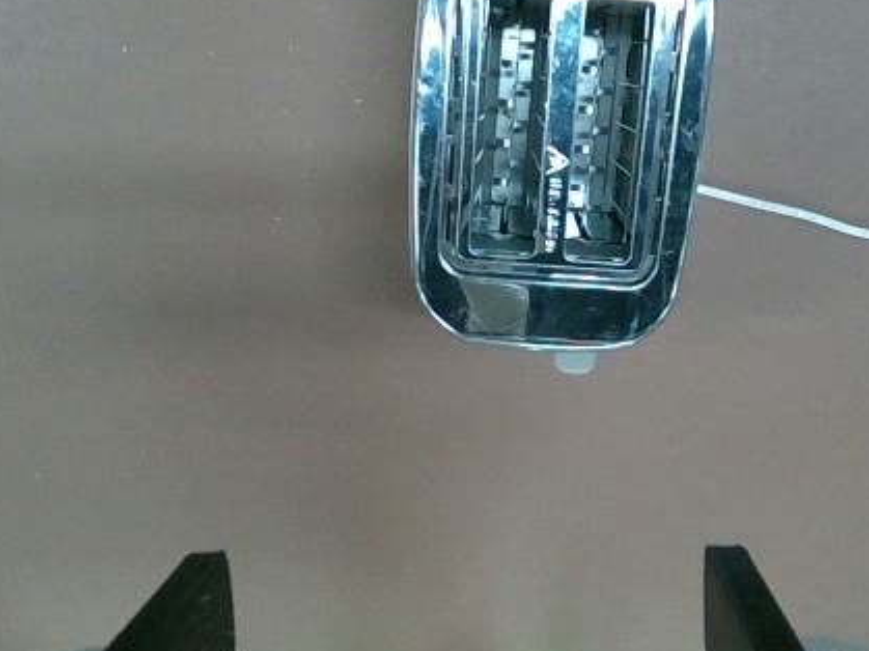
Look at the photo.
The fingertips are 0.460 meters off the tabletop.
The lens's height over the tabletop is 0.604 meters.
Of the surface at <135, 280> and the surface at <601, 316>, the surface at <601, 316> is higher.
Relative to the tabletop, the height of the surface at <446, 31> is 0.174 meters.
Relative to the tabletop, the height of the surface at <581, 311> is 0.175 meters.
